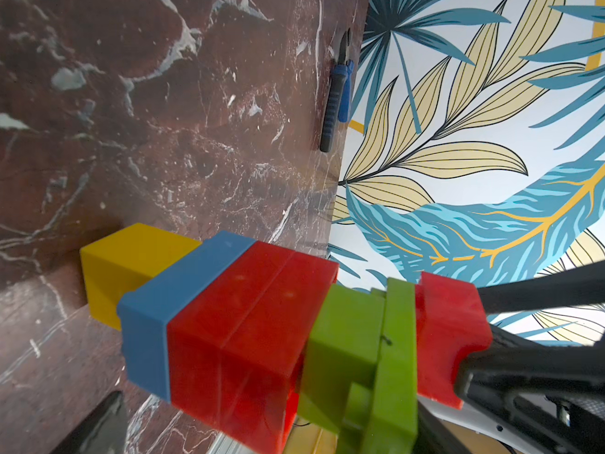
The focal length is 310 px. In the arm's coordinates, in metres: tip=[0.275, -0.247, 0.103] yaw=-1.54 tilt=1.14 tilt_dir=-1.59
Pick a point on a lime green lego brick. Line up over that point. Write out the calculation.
Lime green lego brick: at (344, 337)
Where the gripper would land: (256, 401)
Gap right in the picture ≈ 0.017 m
Gap up in the picture ≈ 0.018 m
Picture right, in the arm's axes = (cos(yaw), sin(yaw)) = (cos(-1.54), sin(-1.54)) = (0.031, -1.000)
Picture up, in the arm's axes = (-sin(yaw), cos(yaw)) = (1.000, 0.031)
Move = gap right × picture right + gap up × picture up = 0.017 × (0.031, -1.000) + 0.018 × (1.000, 0.031) = (0.019, -0.016) m
Target = tip + move = (0.275, -0.247) + (0.019, -0.016) = (0.294, -0.263) m
Length of the move = √(0.019² + (-0.016)²) = 0.025 m
Already lined up (within 0.02 m)? 0.025 ≥ 0.02, so no
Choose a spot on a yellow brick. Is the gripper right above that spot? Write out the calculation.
Yellow brick: at (129, 256)
Where the gripper would land: (256, 401)
Gap right in the picture ≈ 0.020 m (measured in the arm's xy plane; from this camera angle, the point appears left of the landing spot)
Gap up in the picture ≈ 0.019 m
Picture right, in the arm's axes = (cos(yaw), sin(yaw)) = (cos(-1.54), sin(-1.54)) = (0.031, -1.000)
Picture up, in the arm's axes = (-sin(yaw), cos(yaw)) = (1.000, 0.031)
Move = gap right × picture right + gap up × picture up = 0.020 × (0.031, -1.000) + 0.019 × (1.000, 0.031) = (0.020, -0.019) m
Target = tip + move = (0.275, -0.247) + (0.020, -0.019) = (0.295, -0.266) m
Length of the move = √(0.020² + (-0.019)²) = 0.028 m
Lined up (within 0.02 m)? 0.028 ≥ 0.02, so no
